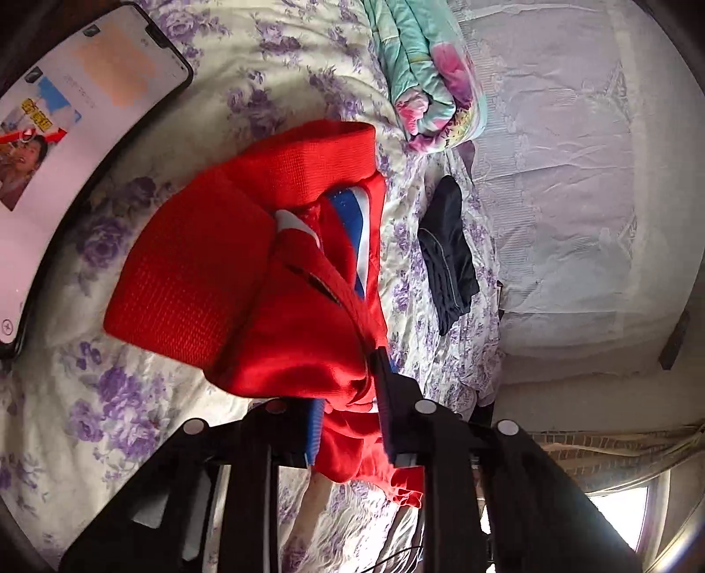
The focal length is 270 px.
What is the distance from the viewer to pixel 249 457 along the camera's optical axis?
0.190 ft

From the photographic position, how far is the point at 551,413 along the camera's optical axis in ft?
2.709

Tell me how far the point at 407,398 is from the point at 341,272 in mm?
95

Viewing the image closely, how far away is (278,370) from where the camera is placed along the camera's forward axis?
0.259ft

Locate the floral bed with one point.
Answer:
[110,397]

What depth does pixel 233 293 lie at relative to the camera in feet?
0.248

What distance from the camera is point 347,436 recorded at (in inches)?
8.04

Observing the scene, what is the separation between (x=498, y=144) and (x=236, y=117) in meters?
0.729

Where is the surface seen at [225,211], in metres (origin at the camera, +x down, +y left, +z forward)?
(-0.027, 0.043, 0.084)

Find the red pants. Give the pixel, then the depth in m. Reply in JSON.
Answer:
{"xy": [247, 282], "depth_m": 0.081}

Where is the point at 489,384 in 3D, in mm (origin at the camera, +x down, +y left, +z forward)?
(365, -536, 891)

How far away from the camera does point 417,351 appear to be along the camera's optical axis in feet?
1.337

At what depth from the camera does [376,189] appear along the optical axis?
7.42 inches

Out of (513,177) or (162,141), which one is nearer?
(162,141)

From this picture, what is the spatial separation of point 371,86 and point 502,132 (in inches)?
21.12

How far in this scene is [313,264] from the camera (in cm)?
9.8

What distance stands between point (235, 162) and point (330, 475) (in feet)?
0.727

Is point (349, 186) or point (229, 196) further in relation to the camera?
point (349, 186)

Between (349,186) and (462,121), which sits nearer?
(349,186)
